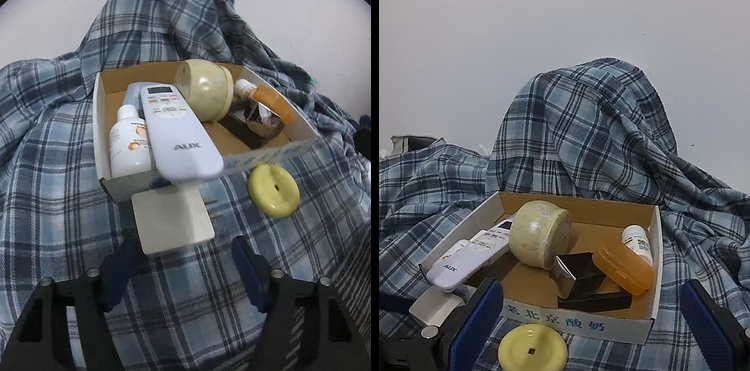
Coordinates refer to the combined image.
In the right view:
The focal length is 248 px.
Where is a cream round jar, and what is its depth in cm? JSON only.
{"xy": [540, 234], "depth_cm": 24.0}
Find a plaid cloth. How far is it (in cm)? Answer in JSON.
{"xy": [590, 138], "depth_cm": 30.7}
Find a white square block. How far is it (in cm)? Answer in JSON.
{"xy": [433, 305], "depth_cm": 19.6}
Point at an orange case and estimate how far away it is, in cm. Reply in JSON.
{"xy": [622, 269], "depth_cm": 21.7}
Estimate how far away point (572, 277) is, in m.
0.202
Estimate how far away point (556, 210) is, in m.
0.259
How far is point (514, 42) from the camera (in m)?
0.393
